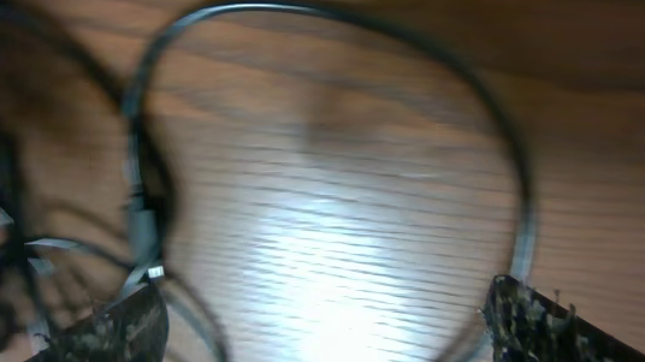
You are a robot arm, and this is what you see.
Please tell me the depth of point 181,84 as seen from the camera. 14.9 cm.
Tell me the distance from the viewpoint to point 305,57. 13.6 cm.
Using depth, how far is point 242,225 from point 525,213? 10.5 cm.
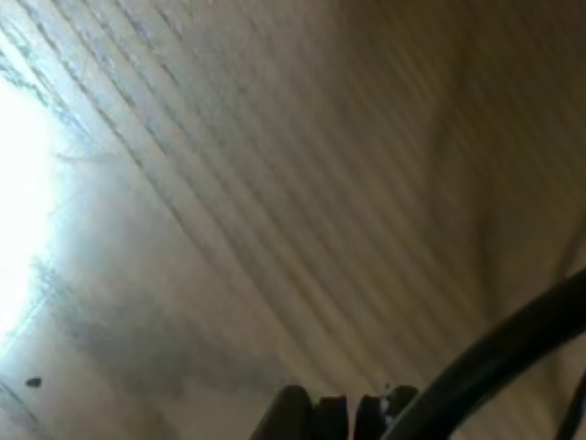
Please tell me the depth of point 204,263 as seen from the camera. 22.0 cm.
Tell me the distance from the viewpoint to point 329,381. 24.0 cm.
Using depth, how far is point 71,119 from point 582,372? 18.3 cm.
